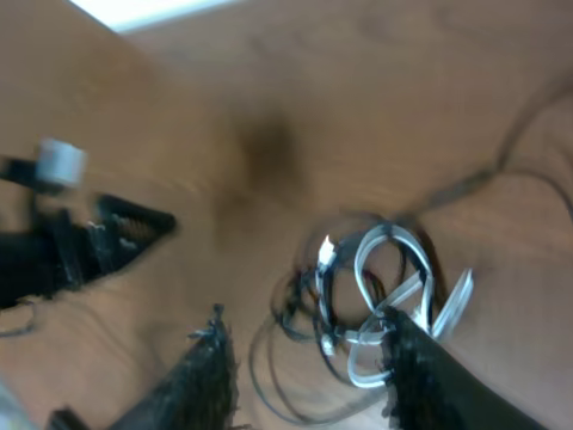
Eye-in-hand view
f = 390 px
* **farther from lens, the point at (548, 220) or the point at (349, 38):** the point at (349, 38)
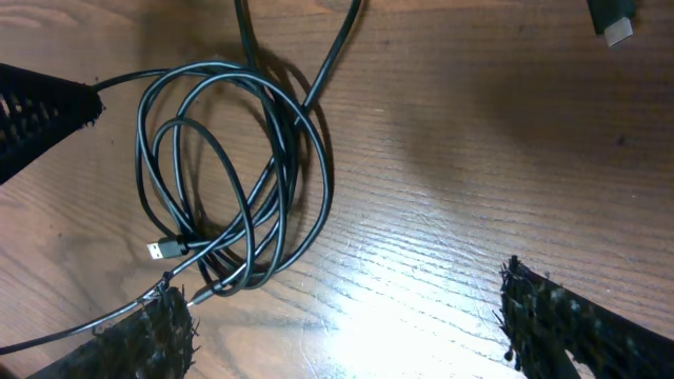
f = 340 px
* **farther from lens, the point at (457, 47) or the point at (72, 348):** the point at (72, 348)
